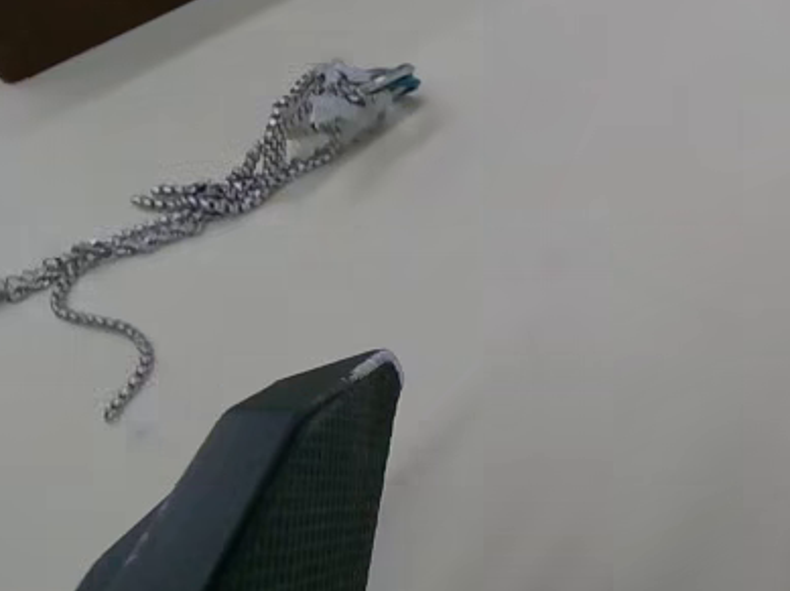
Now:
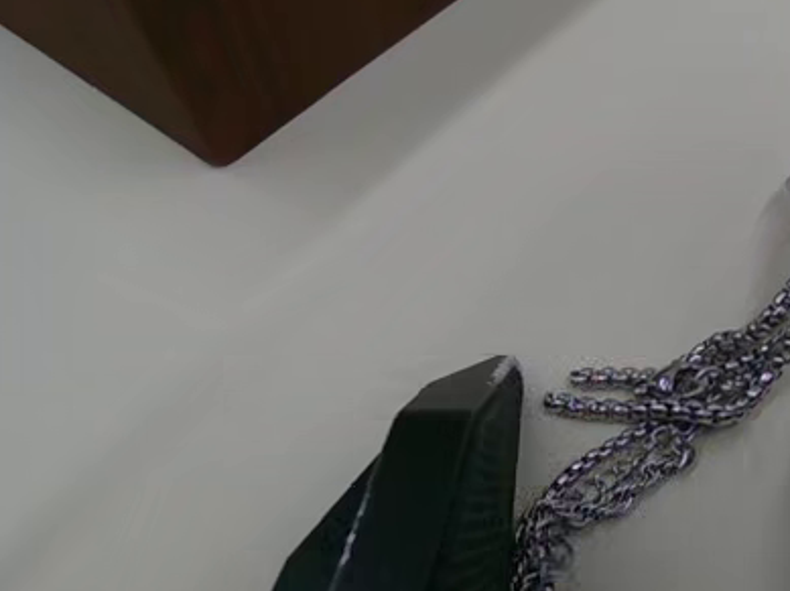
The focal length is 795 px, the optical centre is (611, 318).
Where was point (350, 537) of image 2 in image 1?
on the gripper
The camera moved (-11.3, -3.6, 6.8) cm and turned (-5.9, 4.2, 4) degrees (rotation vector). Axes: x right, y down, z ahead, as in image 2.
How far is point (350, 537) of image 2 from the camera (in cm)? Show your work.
Same point in image 1: it moves with the camera, so can't triangulate
Depth ≈ 6.2 cm
